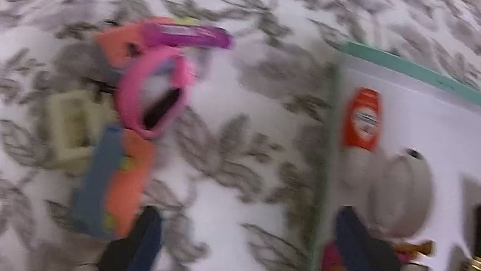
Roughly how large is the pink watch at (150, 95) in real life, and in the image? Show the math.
True span ≈ 6.1 cm
Endpoints: (131, 129), (178, 47)
Span in pixels = √((178 - 131)² + (129 - 47)²) = 95 px
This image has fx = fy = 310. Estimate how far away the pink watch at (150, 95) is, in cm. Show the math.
Distance from the camera = focal length × true span / span in pixels = 310 × 6.1 / 95 = 19.9 cm
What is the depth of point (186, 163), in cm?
21.0
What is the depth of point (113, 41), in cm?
18.4
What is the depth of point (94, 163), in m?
0.166
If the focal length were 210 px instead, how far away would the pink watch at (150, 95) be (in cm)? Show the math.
Distance from the camera = focal length × true span / span in pixels = 210 × 6.1 / 95 = 13.5 cm
